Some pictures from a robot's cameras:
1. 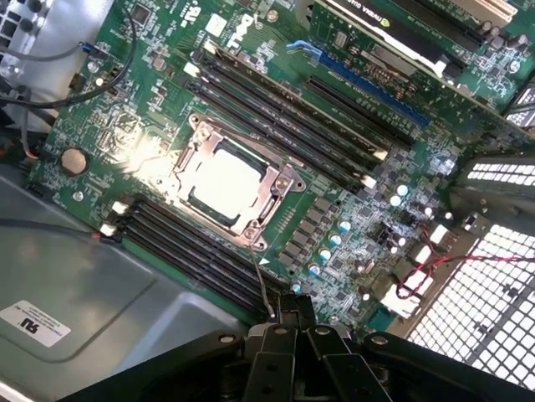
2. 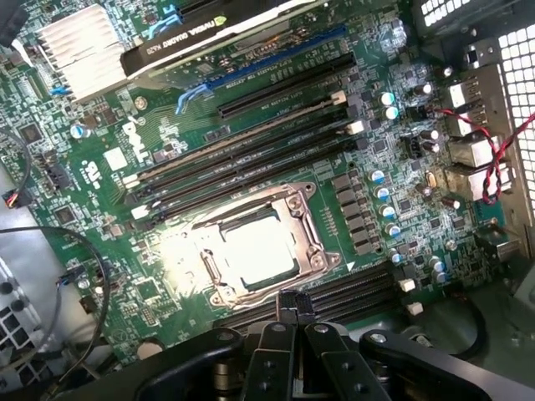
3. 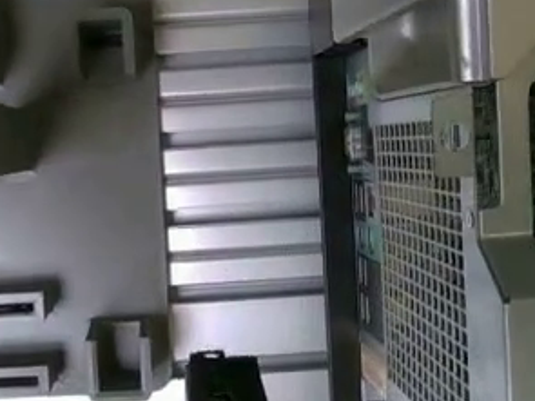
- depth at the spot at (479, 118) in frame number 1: 180 mm
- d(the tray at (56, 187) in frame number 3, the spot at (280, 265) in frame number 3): 118 mm
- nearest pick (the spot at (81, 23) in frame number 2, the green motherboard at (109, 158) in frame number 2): the spot at (81, 23) in frame number 2
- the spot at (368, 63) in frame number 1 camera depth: 197 mm
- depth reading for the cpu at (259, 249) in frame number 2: 229 mm
